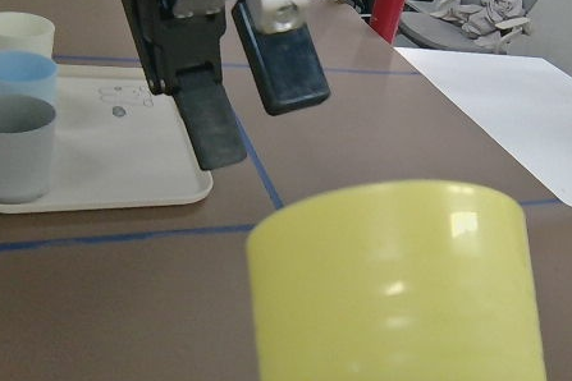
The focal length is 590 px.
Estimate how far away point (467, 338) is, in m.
0.125
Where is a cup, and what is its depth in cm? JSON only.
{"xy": [399, 347], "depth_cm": 12.2}
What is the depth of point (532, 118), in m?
1.331
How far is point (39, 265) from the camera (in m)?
0.501
